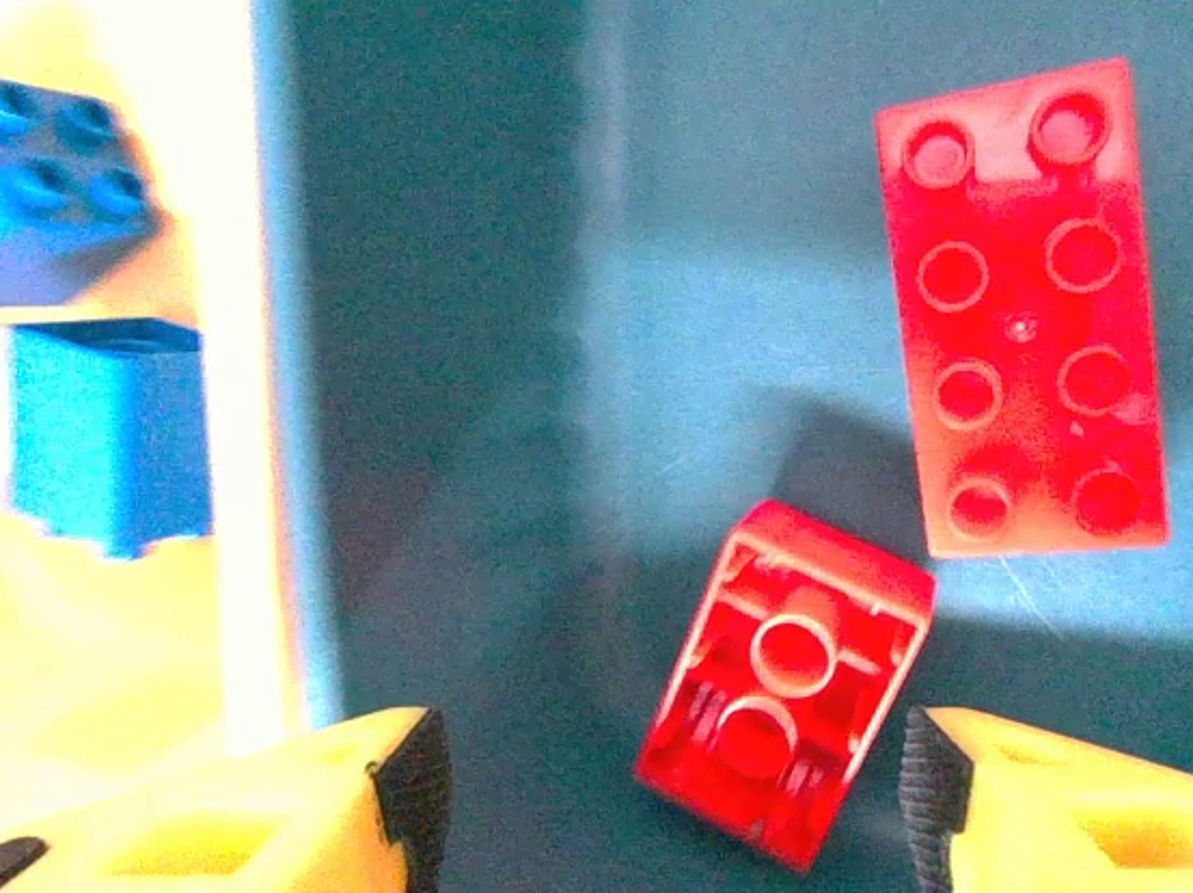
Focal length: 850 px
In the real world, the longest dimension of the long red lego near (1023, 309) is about 6.3 cm.
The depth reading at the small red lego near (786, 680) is 13.1 cm.
